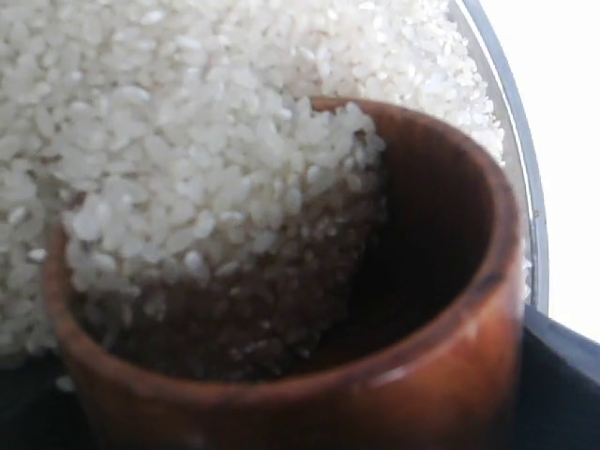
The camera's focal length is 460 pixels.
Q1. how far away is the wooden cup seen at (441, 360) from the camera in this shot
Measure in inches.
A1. 2.3

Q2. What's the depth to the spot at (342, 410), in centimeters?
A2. 5.5

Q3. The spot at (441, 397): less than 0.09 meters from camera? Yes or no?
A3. Yes.

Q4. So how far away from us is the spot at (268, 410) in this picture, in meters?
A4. 0.054

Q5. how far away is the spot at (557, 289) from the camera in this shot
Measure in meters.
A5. 0.199

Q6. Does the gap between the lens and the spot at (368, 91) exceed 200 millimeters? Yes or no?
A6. No.

